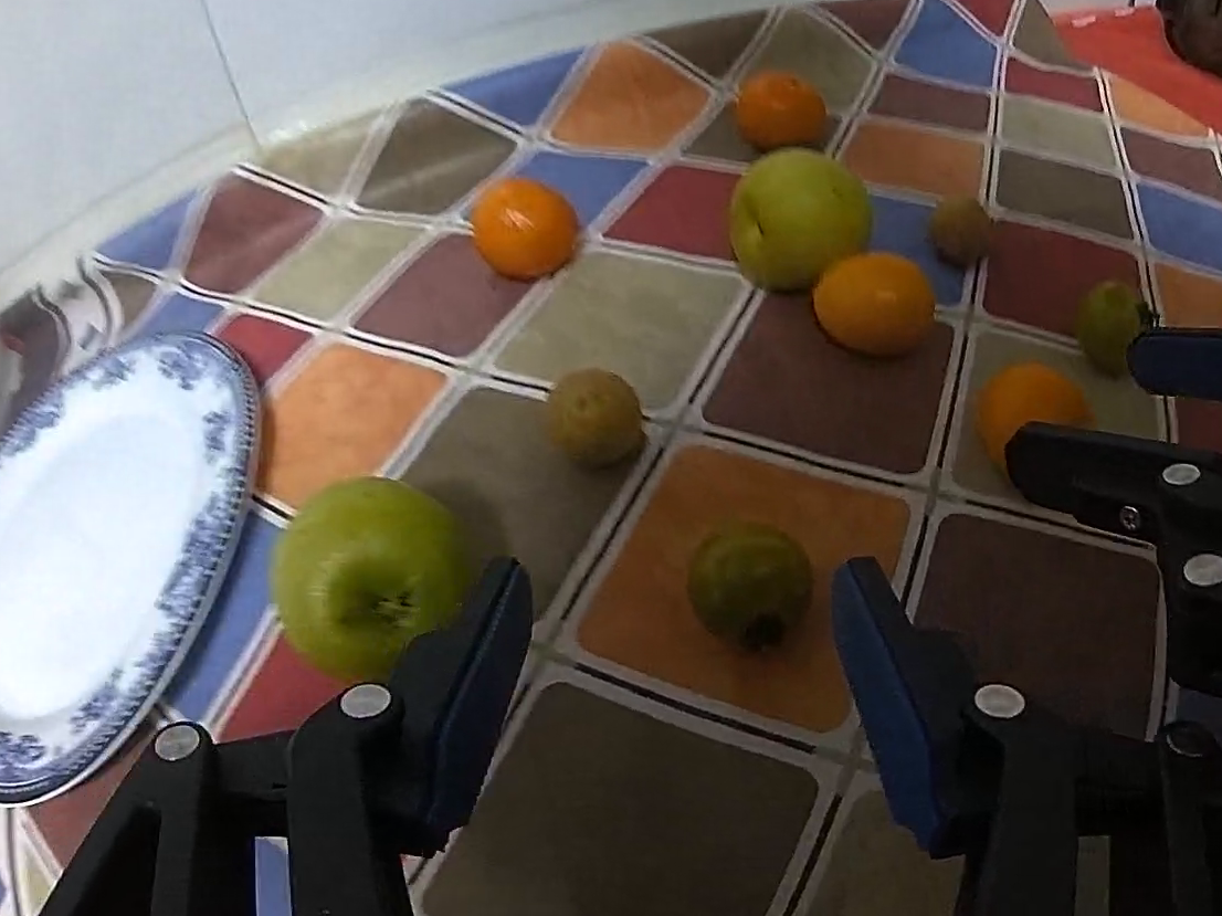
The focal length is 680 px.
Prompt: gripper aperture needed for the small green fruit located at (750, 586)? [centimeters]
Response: 2.8

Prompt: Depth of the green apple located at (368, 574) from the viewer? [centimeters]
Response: 13.1

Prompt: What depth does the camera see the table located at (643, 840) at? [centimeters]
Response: 12.4

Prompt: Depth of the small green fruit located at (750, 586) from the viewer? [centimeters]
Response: 14.1

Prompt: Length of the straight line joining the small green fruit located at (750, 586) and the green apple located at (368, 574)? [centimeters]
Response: 8.2

